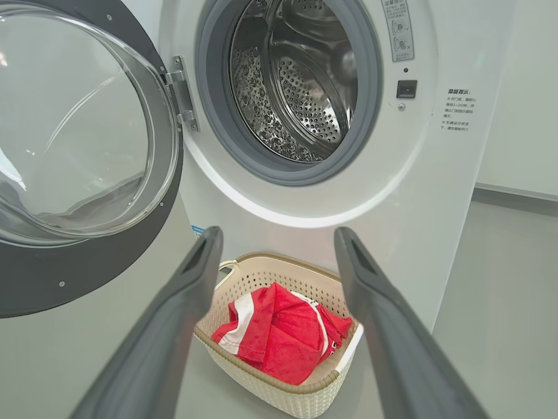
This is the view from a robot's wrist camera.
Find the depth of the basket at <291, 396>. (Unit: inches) 15.7 in from the camera.
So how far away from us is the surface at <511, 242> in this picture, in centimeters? Depth: 79.1 cm.
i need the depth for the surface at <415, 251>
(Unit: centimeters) The depth is 44.8 cm.
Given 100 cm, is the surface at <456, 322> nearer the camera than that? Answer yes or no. yes
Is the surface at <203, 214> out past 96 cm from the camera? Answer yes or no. no
